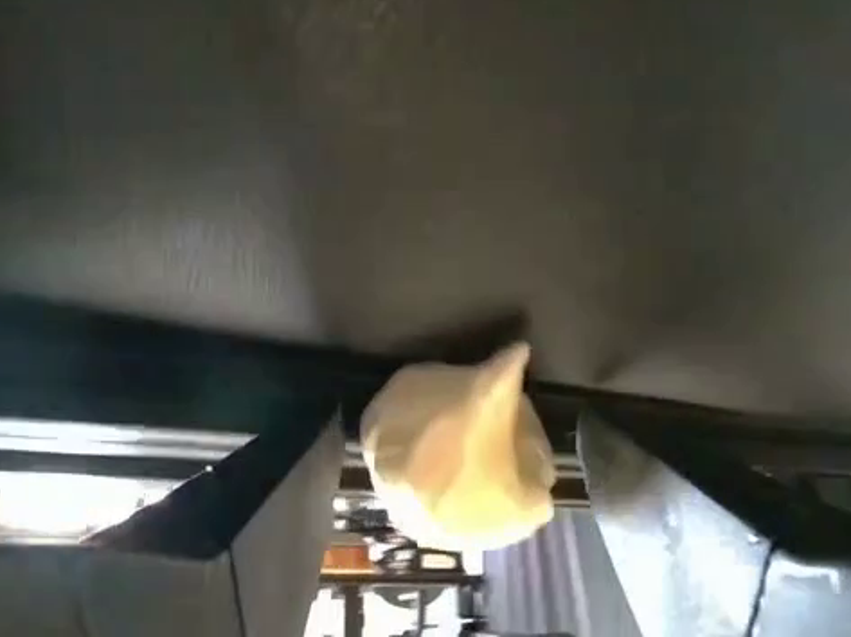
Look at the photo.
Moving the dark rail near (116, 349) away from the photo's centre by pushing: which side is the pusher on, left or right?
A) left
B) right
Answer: B
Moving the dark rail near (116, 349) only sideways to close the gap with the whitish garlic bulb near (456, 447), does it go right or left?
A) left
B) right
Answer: B
